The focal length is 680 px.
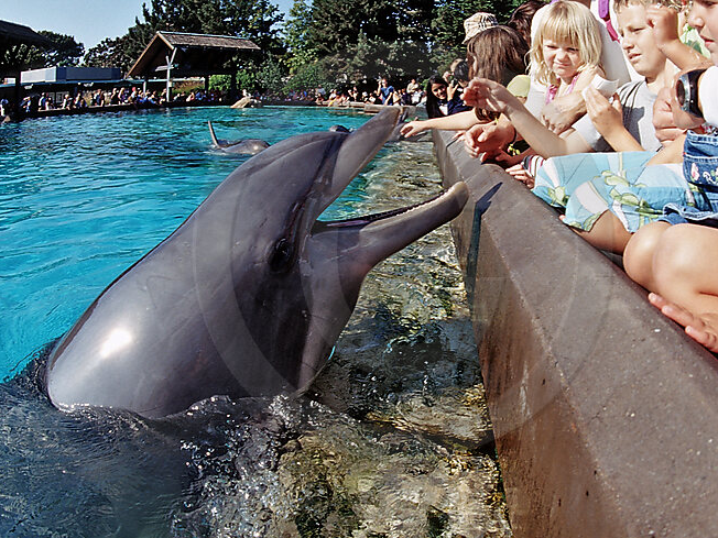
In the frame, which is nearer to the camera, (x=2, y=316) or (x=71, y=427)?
(x=71, y=427)

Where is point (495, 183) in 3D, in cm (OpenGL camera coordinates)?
(73, 46, -357)

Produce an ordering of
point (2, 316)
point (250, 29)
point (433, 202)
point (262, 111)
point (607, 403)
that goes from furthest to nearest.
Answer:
point (250, 29) → point (262, 111) → point (2, 316) → point (433, 202) → point (607, 403)

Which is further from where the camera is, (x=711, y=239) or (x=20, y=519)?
(x=20, y=519)

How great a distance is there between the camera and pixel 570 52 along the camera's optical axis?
3623 mm

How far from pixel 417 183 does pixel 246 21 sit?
59971mm

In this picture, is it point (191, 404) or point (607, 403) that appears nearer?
point (607, 403)

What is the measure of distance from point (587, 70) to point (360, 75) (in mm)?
39575

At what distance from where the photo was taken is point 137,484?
2256 millimetres

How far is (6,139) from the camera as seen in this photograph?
1799 cm

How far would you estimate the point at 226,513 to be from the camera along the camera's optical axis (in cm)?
218

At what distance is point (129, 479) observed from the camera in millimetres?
2257

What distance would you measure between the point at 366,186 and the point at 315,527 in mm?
6441

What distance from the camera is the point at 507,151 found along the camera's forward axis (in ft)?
15.0

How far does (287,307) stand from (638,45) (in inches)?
78.4

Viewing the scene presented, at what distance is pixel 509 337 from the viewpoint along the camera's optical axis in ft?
7.07

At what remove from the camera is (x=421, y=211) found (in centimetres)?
272

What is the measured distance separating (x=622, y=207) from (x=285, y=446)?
4.69 feet

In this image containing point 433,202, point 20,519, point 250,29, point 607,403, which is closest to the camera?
point 607,403

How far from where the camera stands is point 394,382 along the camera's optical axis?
2.89 m

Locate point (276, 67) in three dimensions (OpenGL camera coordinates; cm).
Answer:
(-563, 1402, -4713)

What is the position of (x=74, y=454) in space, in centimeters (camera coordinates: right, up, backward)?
(-92, -60, -232)

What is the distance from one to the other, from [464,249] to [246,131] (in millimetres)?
17964
